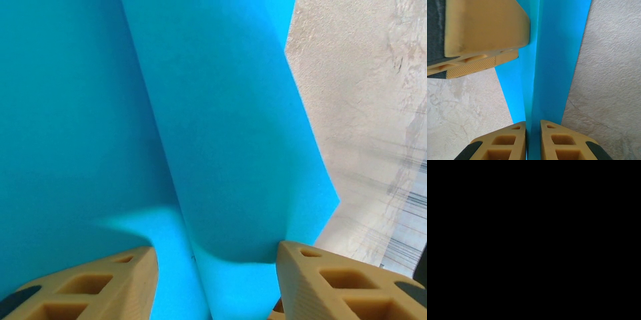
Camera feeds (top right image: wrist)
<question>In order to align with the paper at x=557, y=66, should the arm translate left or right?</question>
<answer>Right.</answer>
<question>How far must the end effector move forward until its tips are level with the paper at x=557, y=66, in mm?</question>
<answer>6 mm.</answer>
